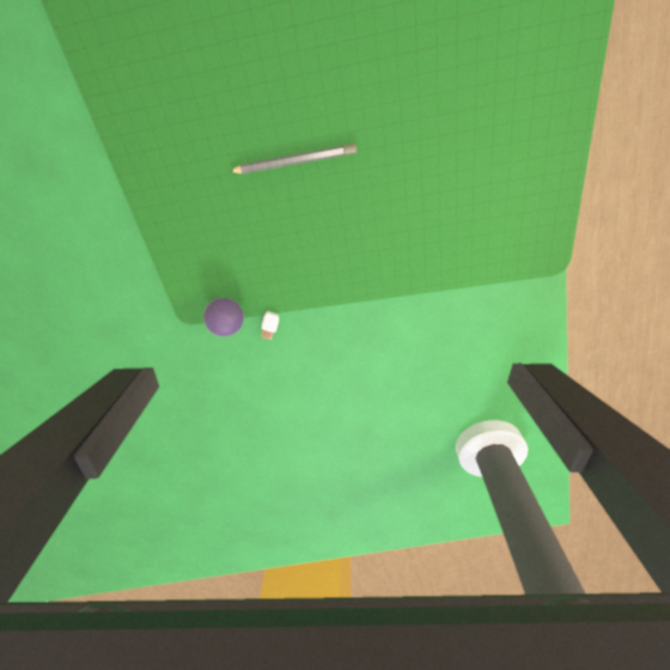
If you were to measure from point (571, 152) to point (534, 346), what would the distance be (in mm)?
206

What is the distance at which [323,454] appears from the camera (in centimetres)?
52.0

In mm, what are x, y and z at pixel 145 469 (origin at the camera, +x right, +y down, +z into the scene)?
(-298, 211, 551)

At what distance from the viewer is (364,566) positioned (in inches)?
93.33

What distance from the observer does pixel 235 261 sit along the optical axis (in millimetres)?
376

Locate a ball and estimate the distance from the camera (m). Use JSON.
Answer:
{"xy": [223, 317], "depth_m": 0.365}

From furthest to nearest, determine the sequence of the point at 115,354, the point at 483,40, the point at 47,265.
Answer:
1. the point at 115,354
2. the point at 47,265
3. the point at 483,40

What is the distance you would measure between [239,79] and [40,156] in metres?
0.21

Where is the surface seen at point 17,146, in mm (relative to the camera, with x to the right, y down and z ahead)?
(-299, -177, 331)

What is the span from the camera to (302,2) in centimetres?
27.2

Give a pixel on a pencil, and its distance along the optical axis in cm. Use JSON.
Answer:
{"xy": [296, 158], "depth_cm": 31.8}

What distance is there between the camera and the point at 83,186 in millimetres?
346

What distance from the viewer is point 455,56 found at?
28.5 centimetres

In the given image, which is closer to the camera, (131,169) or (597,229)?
(131,169)

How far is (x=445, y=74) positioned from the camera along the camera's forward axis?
0.29 metres

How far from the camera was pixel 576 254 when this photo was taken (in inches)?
50.68

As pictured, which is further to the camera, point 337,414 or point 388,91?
point 337,414

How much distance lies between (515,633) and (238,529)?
70.8cm

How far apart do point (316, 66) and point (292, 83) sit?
2.3 centimetres

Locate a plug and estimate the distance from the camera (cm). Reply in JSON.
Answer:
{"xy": [269, 324], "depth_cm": 40.4}
